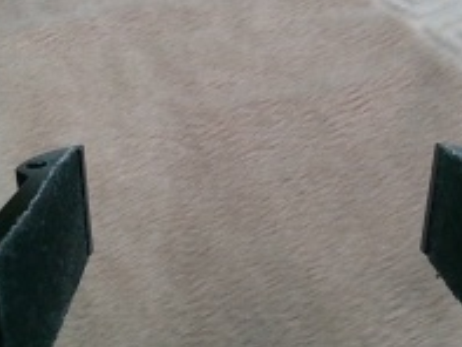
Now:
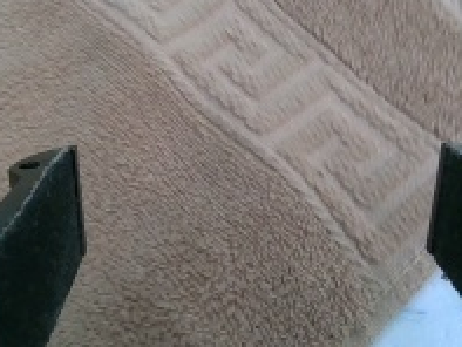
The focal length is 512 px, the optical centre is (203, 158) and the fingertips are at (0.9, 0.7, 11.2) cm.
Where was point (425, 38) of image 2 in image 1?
out of view
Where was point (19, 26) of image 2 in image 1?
[368, 48]
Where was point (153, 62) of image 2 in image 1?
out of view
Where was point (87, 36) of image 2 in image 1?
[425, 65]
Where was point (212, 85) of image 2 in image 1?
out of view
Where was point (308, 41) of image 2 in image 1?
out of view
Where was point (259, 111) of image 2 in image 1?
out of view
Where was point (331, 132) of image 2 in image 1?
out of view
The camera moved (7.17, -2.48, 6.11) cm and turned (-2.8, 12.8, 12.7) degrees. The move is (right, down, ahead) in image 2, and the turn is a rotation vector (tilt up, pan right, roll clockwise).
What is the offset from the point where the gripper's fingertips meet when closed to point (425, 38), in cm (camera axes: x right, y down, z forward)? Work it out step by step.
Match in image 1: out of view, so can't triangulate
Depth by eye ≈ 16.5 cm
Right of the camera = (x - centre x) × depth / focal length = (425 - 203) × 16.5 / 512 = 7.2 cm
Down from the camera = (y - centre y) × depth / focal length = (38 - 158) × 16.5 / 512 = -3.9 cm
From the fingertips = (right, down, depth) - fingertips = (7.2, -3.9, 16.5) - (0.9, 0.7, 11.2) = (6.3, -4.6, 5.3) cm
Between the fingers? no
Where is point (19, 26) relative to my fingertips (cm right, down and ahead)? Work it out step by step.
Match in image 1: (368, 48)
Lens distortion: small
Without the rotation = (368, 48) rotated by (2.8, -12.8, -12.7) degrees = (221, 6)
Parallax in x = 221 - 19 = 202 px
Pixels from centre = 221 - 203 = 18 px
Depth = (focal length × move right - pixels from centre × move ahead) / parallax = (512 × 7.17 - 18 × 6.11) / 202 = (3671.04 - 109.98) / 202 = 3561.06 / 202 = 17.6 cm
Right of the camera = (x - centre x) × depth / focal length = (19 - 203) × 17.6 / 512 = -6.3 cm
Down from the camera = (y - centre y) × depth / focal length = (26 - 158) × 17.6 / 512 = -4.5 cm
From the fingertips = (right, down, depth) - fingertips = (-6.3, -4.5, 17.6) - (0.9, 0.7, 11.2) = (-7.2, -5.2, 6.4) cm
Between the fingers? no
